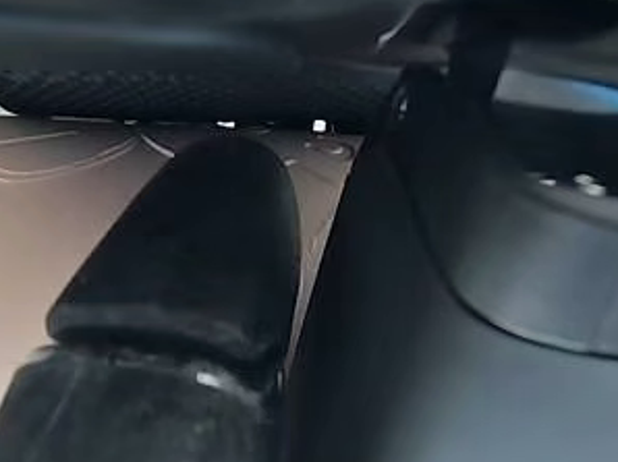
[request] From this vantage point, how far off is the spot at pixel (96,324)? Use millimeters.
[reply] 60 millimeters.
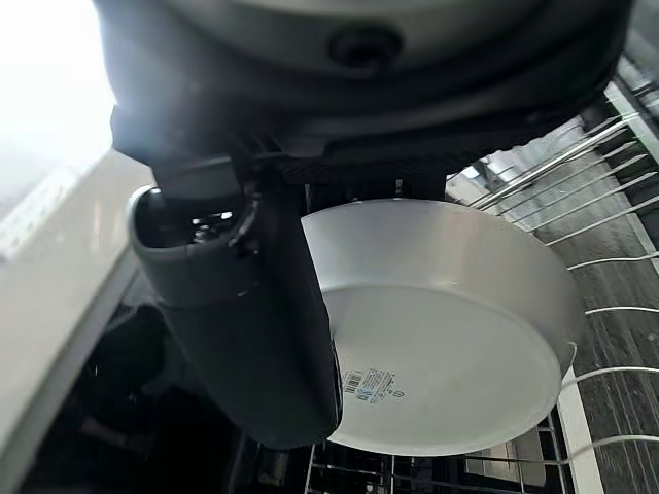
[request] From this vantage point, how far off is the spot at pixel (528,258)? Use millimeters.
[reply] 136 millimeters.
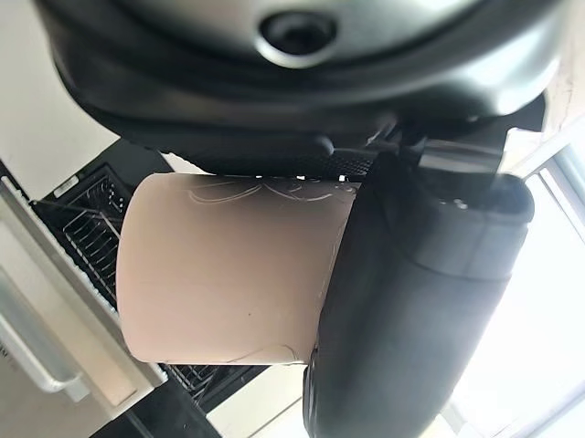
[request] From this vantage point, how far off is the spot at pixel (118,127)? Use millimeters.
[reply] 58 millimeters.
